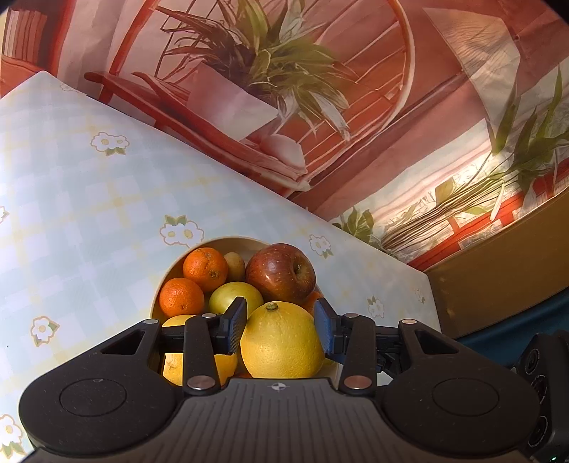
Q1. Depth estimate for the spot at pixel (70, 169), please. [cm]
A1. 19.2

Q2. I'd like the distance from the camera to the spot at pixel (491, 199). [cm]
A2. 46.8

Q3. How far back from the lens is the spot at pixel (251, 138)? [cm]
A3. 39.4

